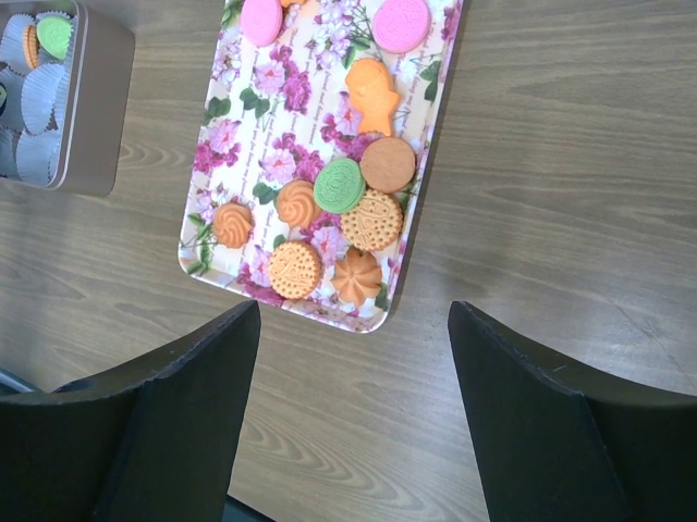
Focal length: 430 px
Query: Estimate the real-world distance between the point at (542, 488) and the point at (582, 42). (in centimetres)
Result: approx 29.9 centimetres
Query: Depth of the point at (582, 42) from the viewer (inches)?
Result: Somewhere near 11.0 inches.
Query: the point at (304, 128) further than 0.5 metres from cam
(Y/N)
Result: N
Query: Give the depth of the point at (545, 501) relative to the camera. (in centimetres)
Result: Depth: 7.8 centimetres.
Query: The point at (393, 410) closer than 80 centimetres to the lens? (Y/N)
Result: Y
